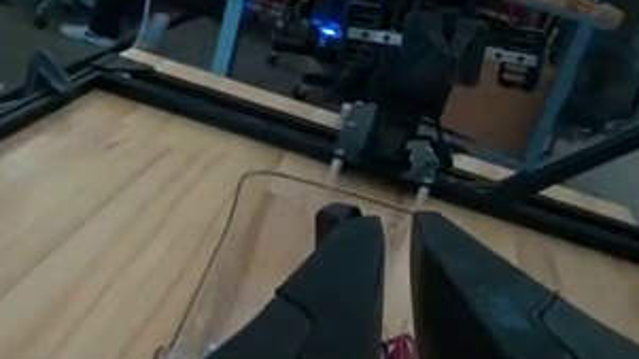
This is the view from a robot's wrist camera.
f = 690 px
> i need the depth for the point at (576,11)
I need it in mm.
about 2225 mm
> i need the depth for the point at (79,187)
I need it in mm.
about 633 mm
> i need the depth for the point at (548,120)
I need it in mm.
about 2501 mm
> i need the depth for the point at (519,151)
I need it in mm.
about 2583 mm
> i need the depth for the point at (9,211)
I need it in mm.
about 570 mm
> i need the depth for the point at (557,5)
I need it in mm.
about 2222 mm
